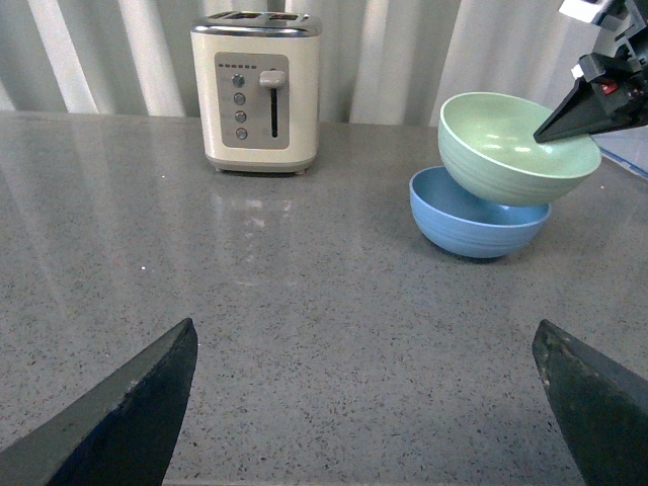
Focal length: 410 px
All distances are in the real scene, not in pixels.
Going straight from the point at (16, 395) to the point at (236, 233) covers 8.9 in.
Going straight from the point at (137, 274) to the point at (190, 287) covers 2.1 in.
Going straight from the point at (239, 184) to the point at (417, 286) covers 10.9 in.
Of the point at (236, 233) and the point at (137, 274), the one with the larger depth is the point at (236, 233).
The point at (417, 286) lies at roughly 14.0 in from the camera.
